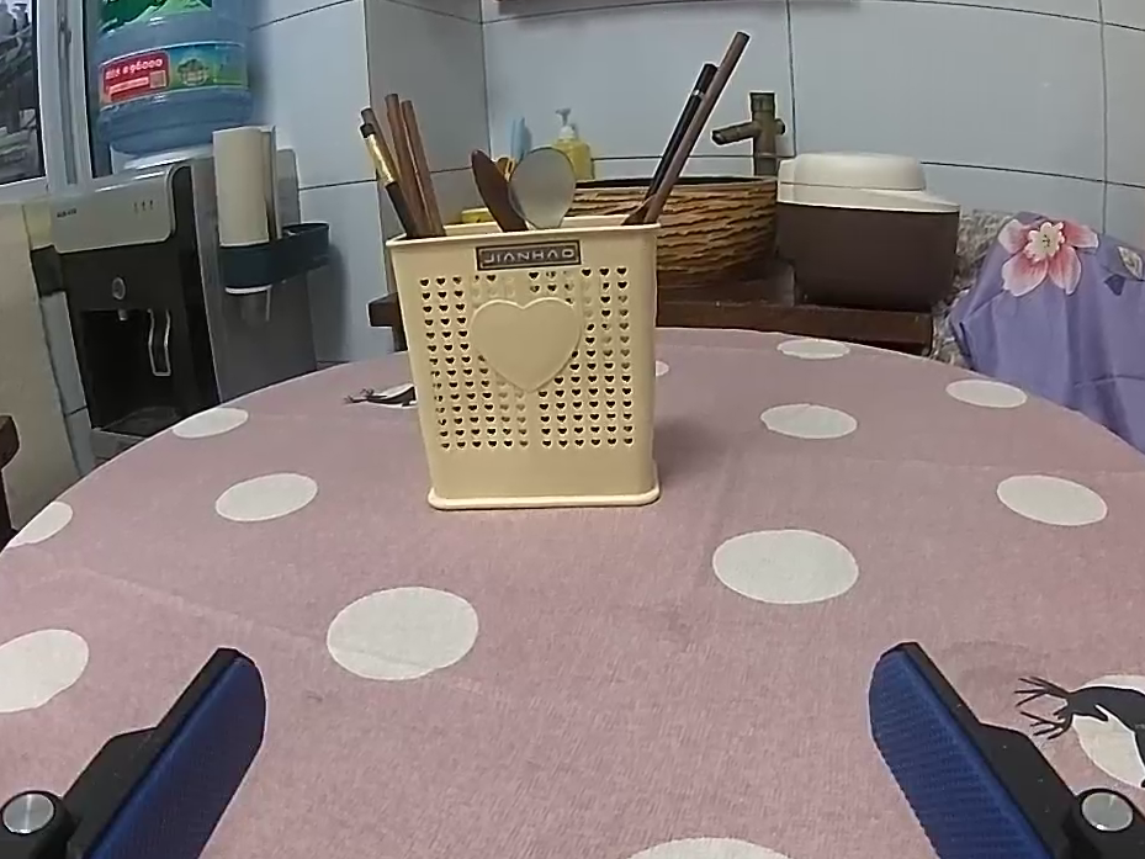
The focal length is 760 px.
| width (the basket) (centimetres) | 13.2 |
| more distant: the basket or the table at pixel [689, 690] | basket |
